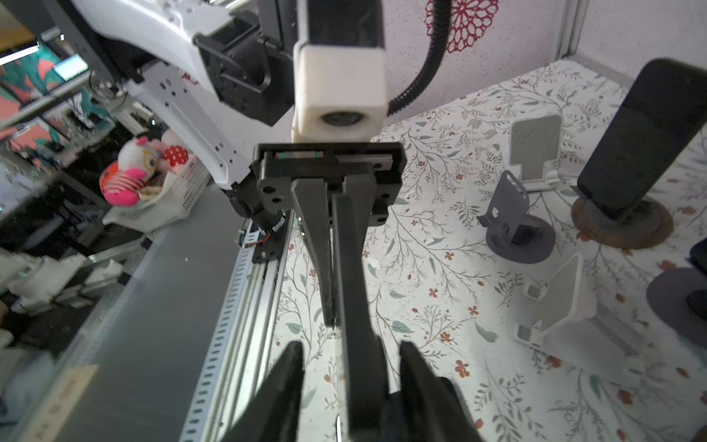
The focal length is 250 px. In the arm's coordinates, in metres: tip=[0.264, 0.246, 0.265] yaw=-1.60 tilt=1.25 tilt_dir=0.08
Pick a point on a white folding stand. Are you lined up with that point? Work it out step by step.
White folding stand: at (609, 350)
Going straight down, the gripper lands at: (427, 427)
Gap right in the image ≈ 0.193 m
Gap up in the image ≈ 0.047 m
Image right, in the arm's axes = (cos(yaw), sin(yaw)) = (cos(-1.60), sin(-1.60)) = (-0.029, -1.000)
Image up, in the arm's axes = (-sin(yaw), cos(yaw)) = (1.000, -0.029)
Move = gap right * image right + gap up * image up = 0.193 * (-0.029, -1.000) + 0.047 * (1.000, -0.029) = (0.041, -0.194) m
New position = tip + move = (0.264, 0.246) + (0.041, -0.194) = (0.305, 0.052) m
Length of the move = sqrt(0.041^2 + (-0.194)^2) = 0.198 m
Lined up (within 0.02 m)? 0.198 >= 0.02, so no
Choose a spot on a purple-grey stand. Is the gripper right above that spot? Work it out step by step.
Purple-grey stand: at (528, 244)
Going straight down, the gripper lands at: (427, 427)
Gap right in the image ≈ 0.183 m
Gap up in the image ≈ 0.181 m
Image right, in the arm's axes = (cos(yaw), sin(yaw)) = (cos(-1.60), sin(-1.60)) = (-0.029, -1.000)
Image up, in the arm's axes = (-sin(yaw), cos(yaw)) = (1.000, -0.029)
Move = gap right * image right + gap up * image up = 0.183 * (-0.029, -1.000) + 0.181 * (1.000, -0.029) = (0.176, -0.188) m
New position = tip + move = (0.264, 0.246) + (0.176, -0.188) = (0.440, 0.058) m
Length of the move = sqrt(0.176^2 + (-0.188)^2) = 0.258 m
Lined up (within 0.02 m)? 0.258 >= 0.02, so no
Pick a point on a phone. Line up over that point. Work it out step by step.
Phone: at (622, 154)
Going straight down, the gripper lands at: (427, 427)
Gap right in the image ≈ 0.268 m
Gap up in the image ≈ 0.200 m
Image right, in the arm's axes = (cos(yaw), sin(yaw)) = (cos(-1.60), sin(-1.60)) = (-0.029, -1.000)
Image up, in the arm's axes = (-sin(yaw), cos(yaw)) = (1.000, -0.029)
Move = gap right * image right + gap up * image up = 0.268 * (-0.029, -1.000) + 0.200 * (1.000, -0.029) = (0.192, -0.274) m
New position = tip + move = (0.264, 0.246) + (0.192, -0.274) = (0.456, -0.028) m
Length of the move = sqrt(0.192^2 + (-0.274)^2) = 0.335 m
Lined up before the move (within 0.02 m)? 0.335 >= 0.02, so no
